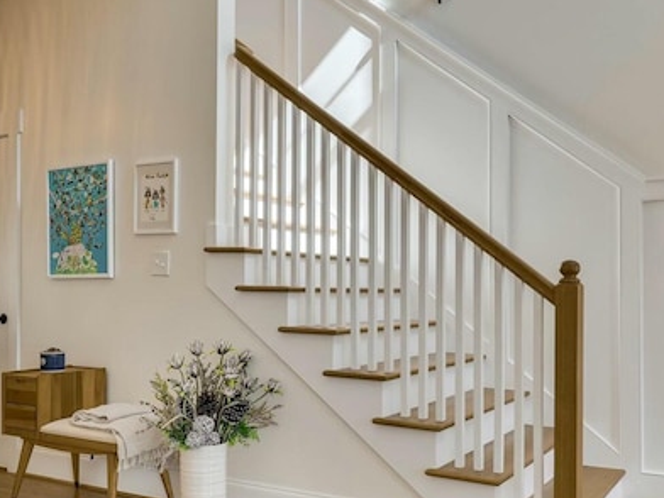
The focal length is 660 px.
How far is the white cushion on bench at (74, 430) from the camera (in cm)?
294.9
